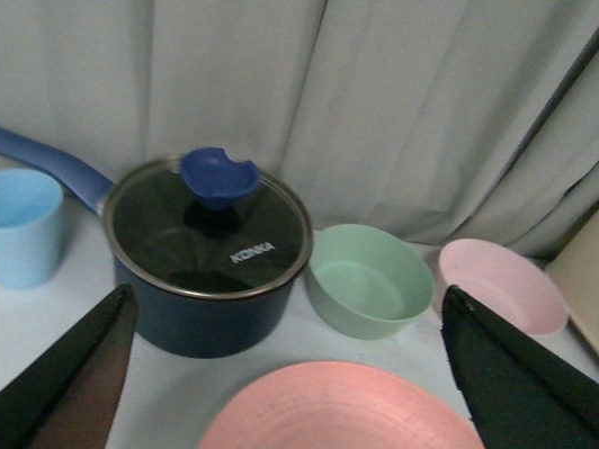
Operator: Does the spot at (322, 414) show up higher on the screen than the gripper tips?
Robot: no
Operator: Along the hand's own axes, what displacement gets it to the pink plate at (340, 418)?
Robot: 6.7 centimetres to the right; 23.7 centimetres down; 12.5 centimetres forward
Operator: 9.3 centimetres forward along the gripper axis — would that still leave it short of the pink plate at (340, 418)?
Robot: yes
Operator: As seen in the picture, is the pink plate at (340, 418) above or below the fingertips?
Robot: below
